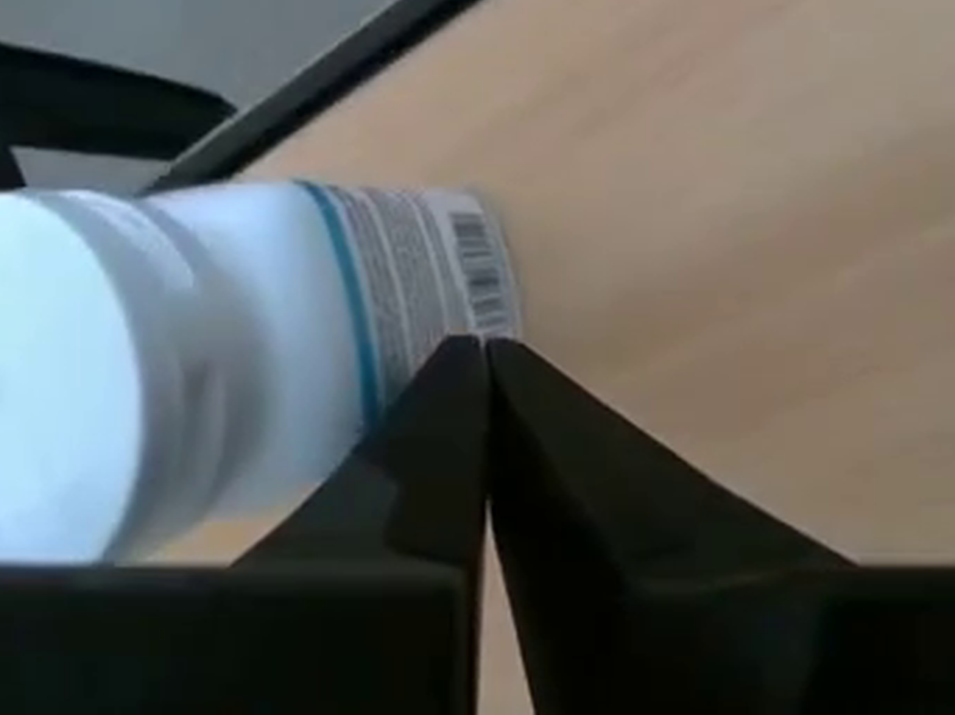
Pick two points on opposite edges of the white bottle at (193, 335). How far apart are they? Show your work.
Real span ≈ 3.5 cm
Opposite edges: (189, 191), (199, 521)
Apparent span = √((199 − 189)² + (521 − 191)²) = 330 px
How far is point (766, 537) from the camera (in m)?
0.060
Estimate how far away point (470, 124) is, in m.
0.150
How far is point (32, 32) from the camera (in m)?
1.451
